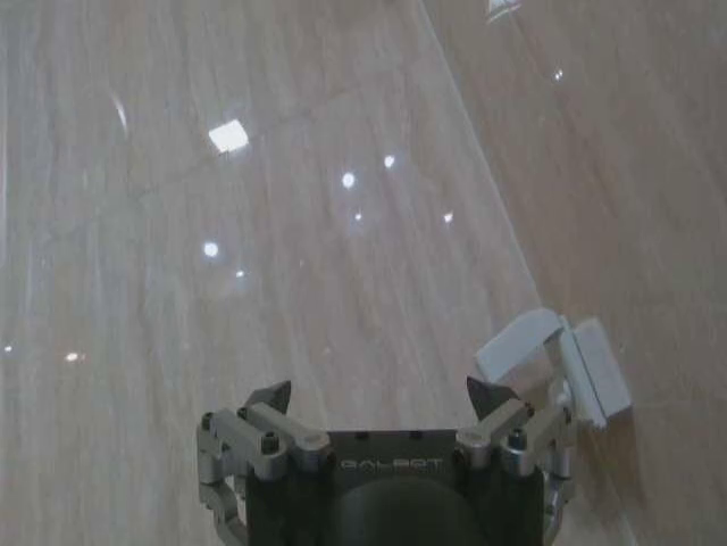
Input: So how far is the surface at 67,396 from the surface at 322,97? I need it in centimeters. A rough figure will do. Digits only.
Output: 66
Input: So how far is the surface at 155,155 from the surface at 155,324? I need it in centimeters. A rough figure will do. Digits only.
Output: 31
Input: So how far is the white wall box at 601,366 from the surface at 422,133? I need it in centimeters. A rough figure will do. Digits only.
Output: 44
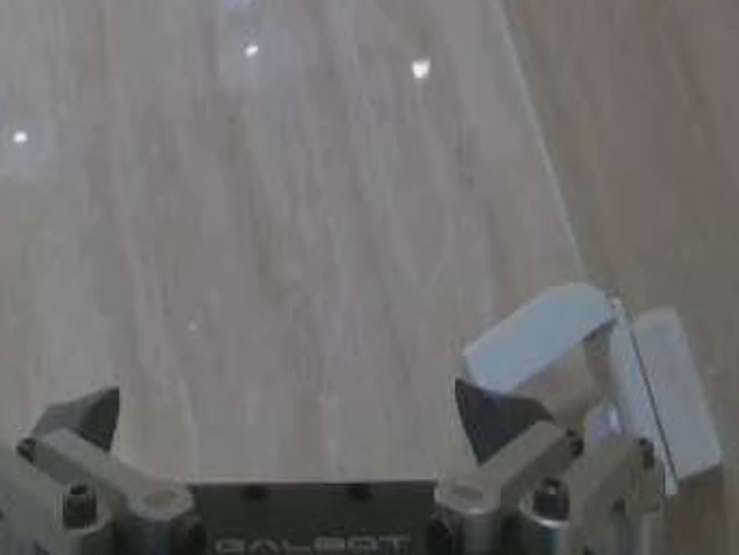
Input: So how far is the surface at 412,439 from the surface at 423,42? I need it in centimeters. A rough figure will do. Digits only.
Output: 30
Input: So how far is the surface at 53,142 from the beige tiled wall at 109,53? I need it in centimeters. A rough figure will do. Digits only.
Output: 9
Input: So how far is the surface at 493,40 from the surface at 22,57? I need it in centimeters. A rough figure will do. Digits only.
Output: 50
